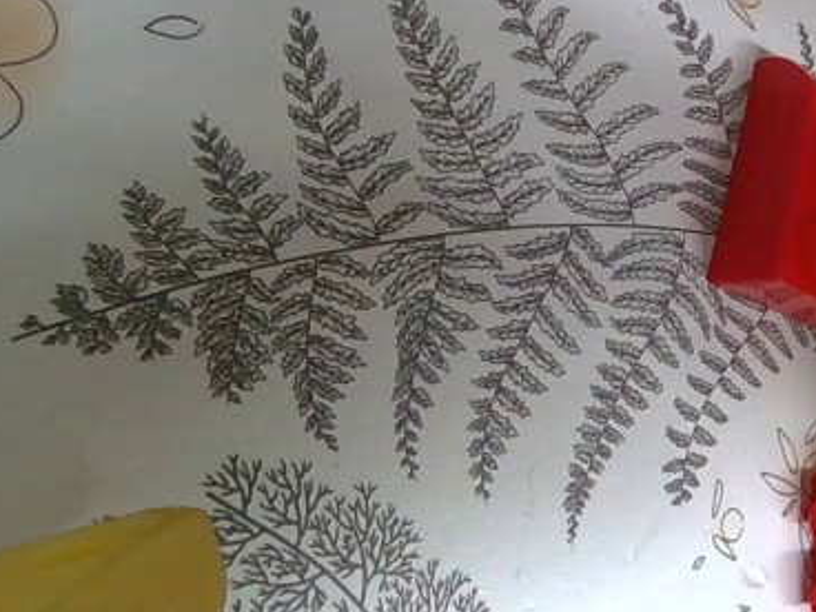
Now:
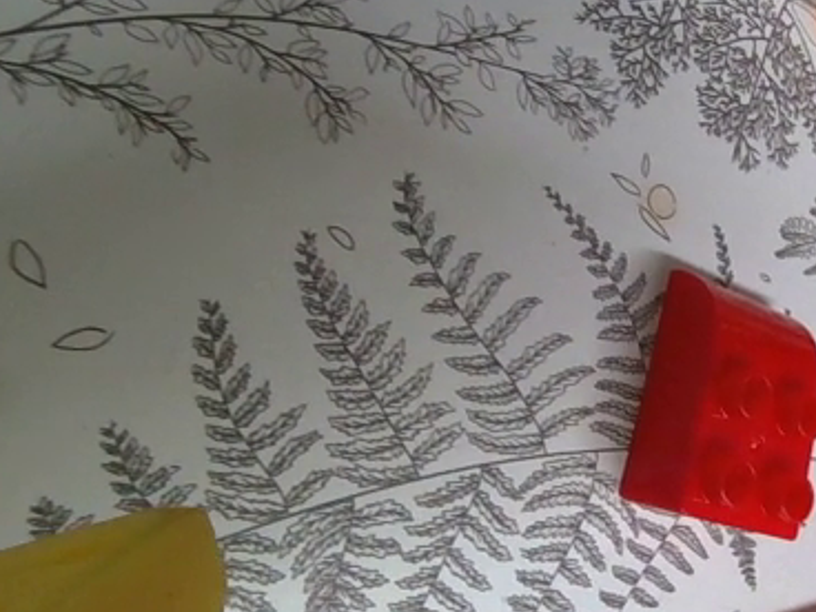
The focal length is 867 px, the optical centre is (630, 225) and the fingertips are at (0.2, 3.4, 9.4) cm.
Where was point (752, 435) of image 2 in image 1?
out of view
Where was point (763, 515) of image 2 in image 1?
out of view
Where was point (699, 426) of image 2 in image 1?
[796, 194]
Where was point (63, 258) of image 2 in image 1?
out of view
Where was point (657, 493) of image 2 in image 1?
[749, 271]
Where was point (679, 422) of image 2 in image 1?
[774, 196]
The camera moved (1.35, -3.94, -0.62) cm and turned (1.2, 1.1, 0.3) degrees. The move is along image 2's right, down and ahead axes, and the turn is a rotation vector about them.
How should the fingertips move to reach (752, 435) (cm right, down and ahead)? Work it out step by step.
Same point in image 1: out of view, so can't triangulate
Estimated depth ≈ 16.5 cm
Right of the camera = (x - centre x) × depth / focal length = (752 - 630) × 16.5 / 867 = 2.3 cm
Down from the camera = (y - centre y) × depth / focal length = (435 - 225) × 16.5 / 867 = 4.0 cm
Offset = (right, down, depth) - fingertips = (2.3, 4.0, 16.5) - (0.2, 3.4, 9.4) = (2.1, 0.6, 7.1) cm
Between the fingers? no
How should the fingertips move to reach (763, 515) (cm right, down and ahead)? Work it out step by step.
Same point in image 1: out of view, so can't triangulate
Estimated depth ≈ 16.5 cm
Right of the camera = (x - centre x) × depth / focal length = (763 - 630) × 16.5 / 867 = 2.5 cm
Down from the camera = (y - centre y) × depth / focal length = (515 - 225) × 16.5 / 867 = 5.5 cm
Offset = (right, down, depth) - fingertips = (2.5, 5.5, 16.5) - (0.2, 3.4, 9.4) = (2.3, 2.1, 7.1) cm
Between the fingers? no
